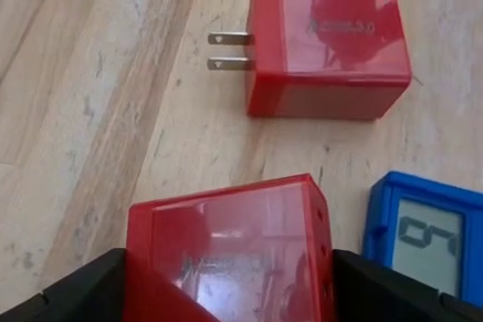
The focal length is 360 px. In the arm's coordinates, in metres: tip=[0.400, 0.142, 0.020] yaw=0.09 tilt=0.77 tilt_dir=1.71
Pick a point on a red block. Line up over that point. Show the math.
Red block: pixel (229, 281)
Spot straight below the gripper: (225, 261)
Error right in the picture ~ 0.000 m
Error up in the picture ~ -0.010 m
Picture right, in the arm's axes = (cos(yaw), sin(yaw)) = (cos(0.09), sin(0.09)) = (0.996, 0.090)
Picture up, in the arm's axes = (-sin(yaw), cos(yaw)) = (-0.090, 0.996)
Move = error right * picture right + error up * picture up = 0.000 * (0.996, 0.090) + (-0.010) * (-0.090, 0.996) = (0.001, -0.010) m
Target = tip + move = (0.400, 0.142) + (0.001, -0.010) = (0.401, 0.132) m
Length of the move = sqrt(0.001**2 + (-0.010)**2) = 0.010 m
Lined up before the move (within 0.02 m)? 0.010 < 0.02, so yes
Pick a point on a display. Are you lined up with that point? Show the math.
Display: pixel (426, 239)
Spot straight below the gripper: (225, 261)
Error right in the picture ~ 0.068 m
Error up in the picture ~ 0.009 m
Picture right, in the arm's axes = (cos(yaw), sin(yaw)) = (cos(0.09), sin(0.09)) = (0.996, 0.090)
Picture up, in the arm's axes = (-sin(yaw), cos(yaw)) = (-0.090, 0.996)
Move = error right * picture right + error up * picture up = 0.068 * (0.996, 0.090) + 0.009 * (-0.090, 0.996) = (0.067, 0.015) m
Target = tip + move = (0.400, 0.142) + (0.067, 0.015) = (0.467, 0.157) m
Length of the move = sqrt(0.067**2 + 0.015**2) = 0.069 m
Lined up (within 0.02 m)? 0.069 >= 0.02, so no
